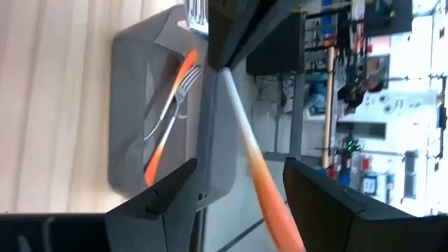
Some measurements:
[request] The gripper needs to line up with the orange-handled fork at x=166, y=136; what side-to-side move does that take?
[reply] 8.4 centimetres left
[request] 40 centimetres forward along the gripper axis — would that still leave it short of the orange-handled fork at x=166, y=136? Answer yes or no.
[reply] no
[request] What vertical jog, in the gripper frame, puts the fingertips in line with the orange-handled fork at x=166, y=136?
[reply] 5.9 centimetres down
